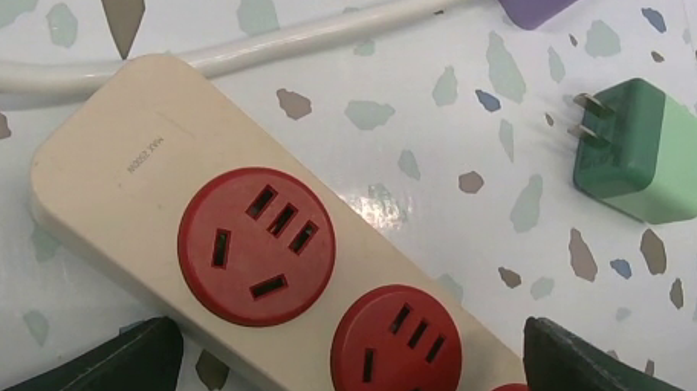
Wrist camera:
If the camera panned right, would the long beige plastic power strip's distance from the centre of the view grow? yes
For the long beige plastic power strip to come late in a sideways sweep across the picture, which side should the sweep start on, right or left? right
